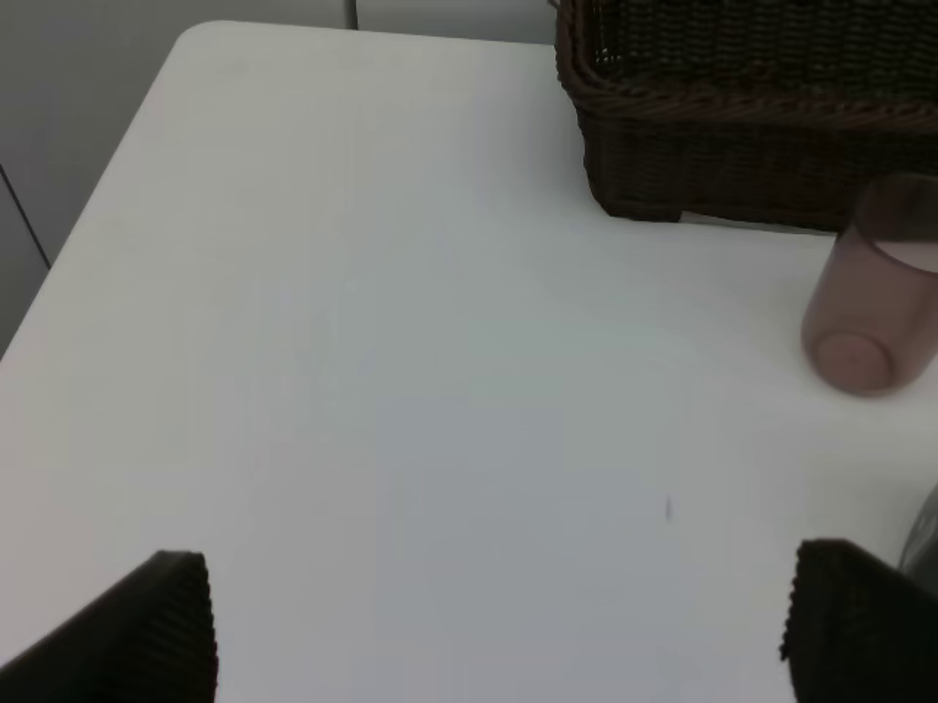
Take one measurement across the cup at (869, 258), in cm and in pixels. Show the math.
Actual size ≈ 10.7 cm
Opposite edges: (869, 185), (869, 394)
Size in the image = 394 − 185 = 209 px
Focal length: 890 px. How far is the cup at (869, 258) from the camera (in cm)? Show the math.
Distance = focal length × actual size / size in the image = 890 × 10.7 / 209 = 45.6 cm
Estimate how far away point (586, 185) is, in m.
0.559
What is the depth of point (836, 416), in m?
0.453
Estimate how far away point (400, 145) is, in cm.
57.7
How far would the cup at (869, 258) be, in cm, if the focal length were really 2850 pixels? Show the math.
Distance = focal length × actual size / size in the image = 2850 × 10.7 / 209 = 145.9 cm
